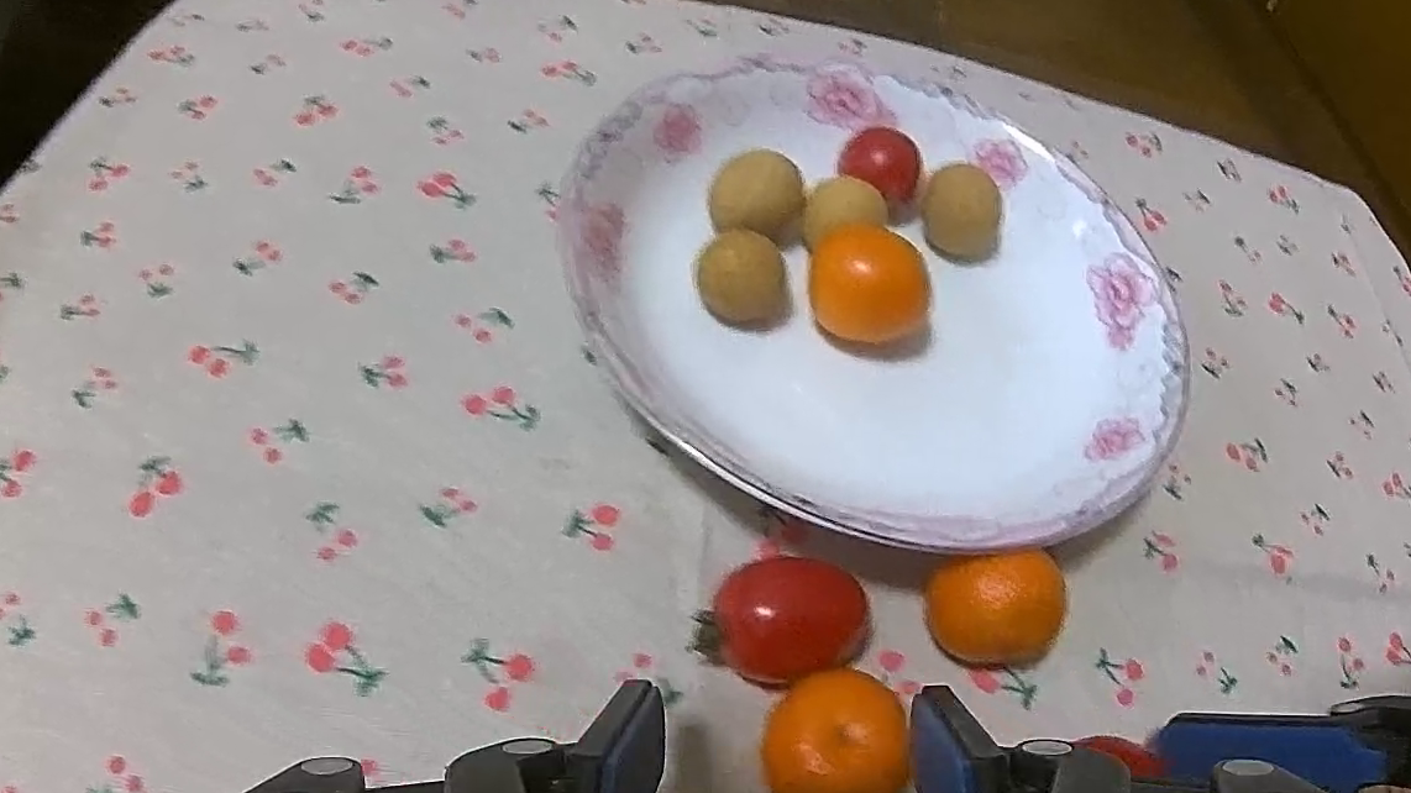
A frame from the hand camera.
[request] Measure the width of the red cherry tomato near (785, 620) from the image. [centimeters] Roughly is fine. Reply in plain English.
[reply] The red cherry tomato near (785, 620) is roughly 4 centimeters across.
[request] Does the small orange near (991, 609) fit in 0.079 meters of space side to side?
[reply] yep
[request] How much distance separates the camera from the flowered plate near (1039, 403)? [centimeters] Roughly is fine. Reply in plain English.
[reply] From the lens, the flowered plate near (1039, 403) is about 27 centimeters away.
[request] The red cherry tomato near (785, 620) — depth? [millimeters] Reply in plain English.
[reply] The red cherry tomato near (785, 620) sits 198 millimeters from the camera.
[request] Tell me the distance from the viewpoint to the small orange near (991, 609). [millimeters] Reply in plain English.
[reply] Looking through the camera, the small orange near (991, 609) is about 209 millimeters away.
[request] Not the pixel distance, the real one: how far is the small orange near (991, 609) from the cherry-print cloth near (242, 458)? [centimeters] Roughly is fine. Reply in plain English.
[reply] The actual distance between the small orange near (991, 609) and the cherry-print cloth near (242, 458) is close to 19 centimeters.
